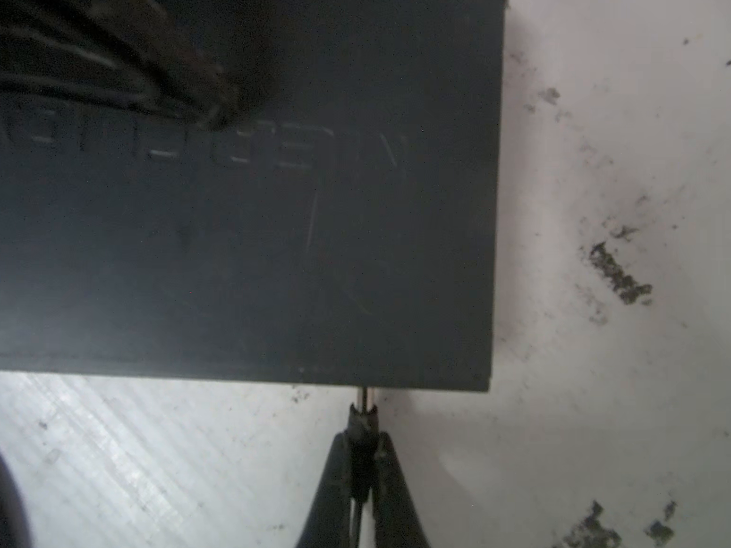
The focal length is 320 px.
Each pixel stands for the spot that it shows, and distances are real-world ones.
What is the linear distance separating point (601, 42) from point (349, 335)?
13.4 centimetres

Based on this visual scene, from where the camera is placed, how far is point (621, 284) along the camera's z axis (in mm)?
111

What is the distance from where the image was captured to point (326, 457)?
0.325ft

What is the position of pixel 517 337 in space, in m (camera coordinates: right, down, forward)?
(0.050, 0.020, 0.107)

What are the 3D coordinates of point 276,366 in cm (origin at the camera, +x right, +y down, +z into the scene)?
(-2.2, 2.1, 7.8)

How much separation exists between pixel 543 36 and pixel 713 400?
0.440 feet

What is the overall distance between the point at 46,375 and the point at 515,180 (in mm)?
156

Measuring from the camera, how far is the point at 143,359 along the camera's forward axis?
0.07 m

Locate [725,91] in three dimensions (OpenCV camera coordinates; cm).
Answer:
(13.5, -6.4, 11.8)

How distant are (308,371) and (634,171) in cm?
12.9

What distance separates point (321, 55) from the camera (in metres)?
0.08

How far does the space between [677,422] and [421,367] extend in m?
0.10

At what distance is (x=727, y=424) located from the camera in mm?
113

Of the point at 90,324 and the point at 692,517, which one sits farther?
the point at 692,517

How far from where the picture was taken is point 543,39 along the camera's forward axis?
0.11 m

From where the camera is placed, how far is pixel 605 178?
0.11 meters

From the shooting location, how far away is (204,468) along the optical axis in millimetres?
95

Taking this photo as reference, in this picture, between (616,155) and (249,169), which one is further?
(616,155)

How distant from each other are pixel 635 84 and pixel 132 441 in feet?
0.66

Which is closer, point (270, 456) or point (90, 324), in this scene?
point (90, 324)

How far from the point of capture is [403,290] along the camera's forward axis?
0.269 feet
